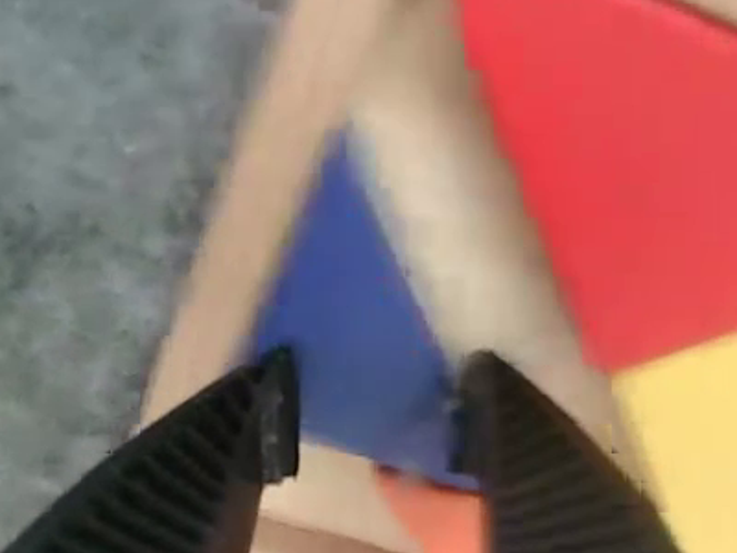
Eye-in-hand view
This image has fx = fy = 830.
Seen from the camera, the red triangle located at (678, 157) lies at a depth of 10.7 cm.
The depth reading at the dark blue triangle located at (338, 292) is 12.0 cm.
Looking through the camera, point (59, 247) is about 11.7 cm away.
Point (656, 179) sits 10.9 cm from the camera.
